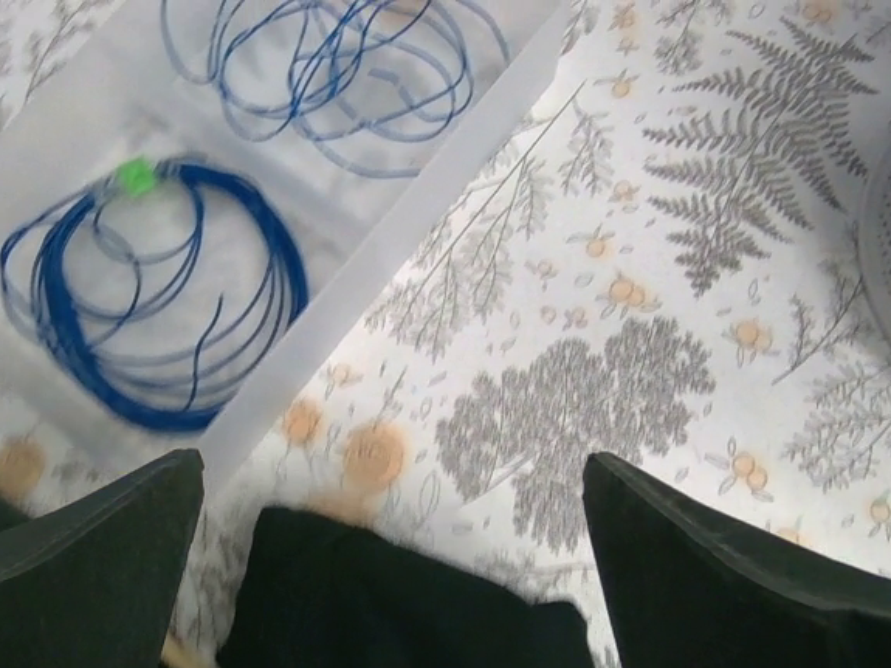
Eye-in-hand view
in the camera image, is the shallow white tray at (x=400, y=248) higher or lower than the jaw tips The shallow white tray at (x=400, y=248) is higher in the camera image.
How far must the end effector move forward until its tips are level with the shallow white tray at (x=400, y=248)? 16.4 cm from the fingertips.
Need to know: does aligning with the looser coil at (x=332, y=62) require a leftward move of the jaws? Yes.
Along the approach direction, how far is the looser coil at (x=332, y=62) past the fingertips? Close to 27.9 cm.
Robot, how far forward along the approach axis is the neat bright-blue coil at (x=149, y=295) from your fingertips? About 16.3 cm along the axis.
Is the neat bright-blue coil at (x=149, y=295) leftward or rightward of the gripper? It's left for the neat bright-blue coil at (x=149, y=295).
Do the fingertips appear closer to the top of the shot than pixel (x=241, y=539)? Yes.
